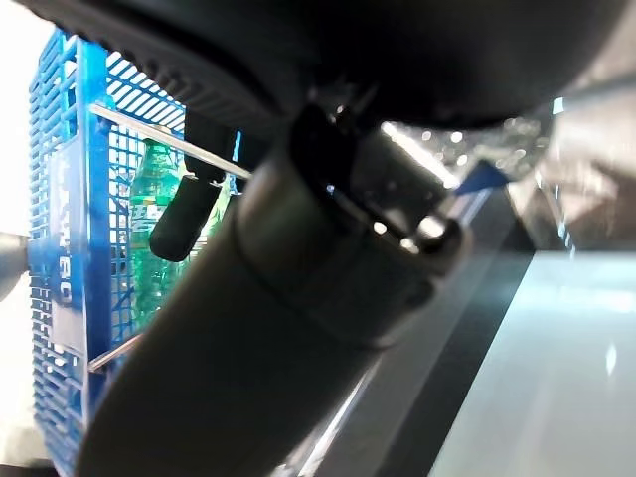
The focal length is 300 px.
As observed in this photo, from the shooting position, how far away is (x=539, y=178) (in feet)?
2.78

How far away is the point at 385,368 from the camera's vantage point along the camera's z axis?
21.91 inches

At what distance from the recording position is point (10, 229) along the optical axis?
0.39 meters

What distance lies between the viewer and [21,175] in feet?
1.33

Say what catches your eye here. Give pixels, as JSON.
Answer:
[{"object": "blue basket", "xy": [70, 248]}]

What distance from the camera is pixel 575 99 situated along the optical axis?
70.0cm

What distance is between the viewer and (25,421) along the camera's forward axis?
15.46 inches

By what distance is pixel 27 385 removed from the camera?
1.302 ft

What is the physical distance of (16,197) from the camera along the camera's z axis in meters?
0.40
